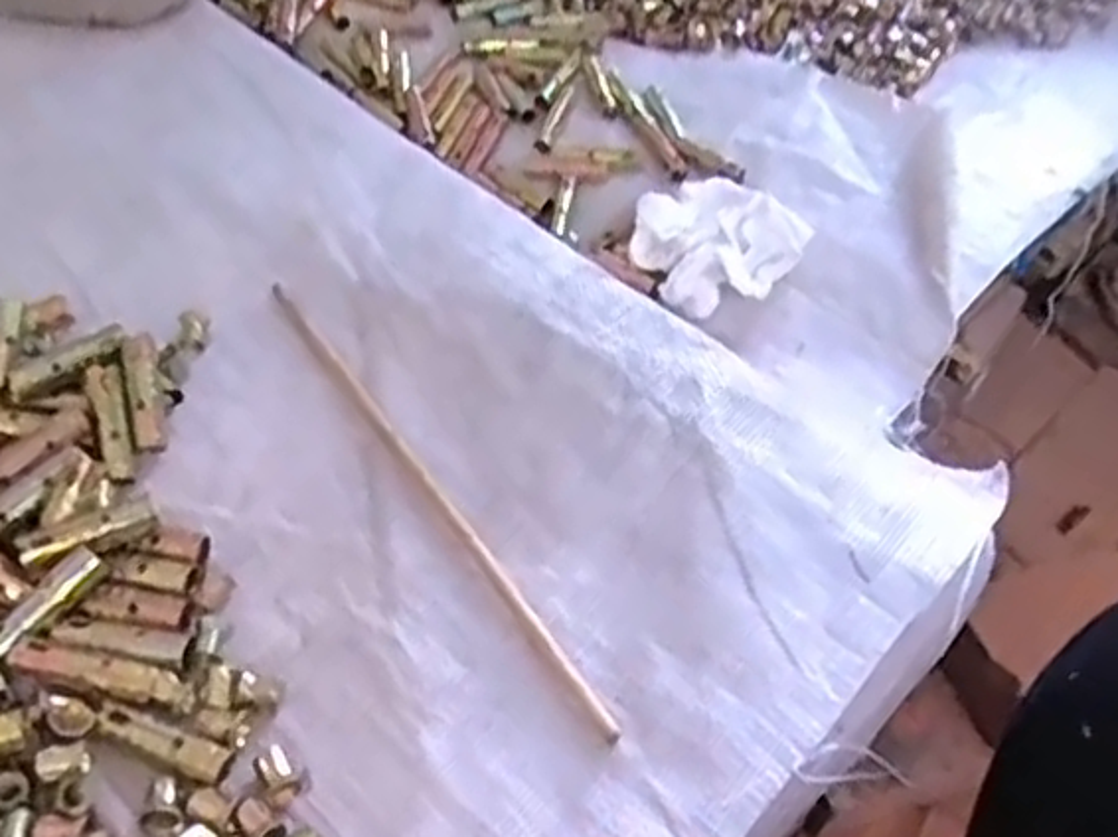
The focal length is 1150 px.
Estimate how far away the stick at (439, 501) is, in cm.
39.2
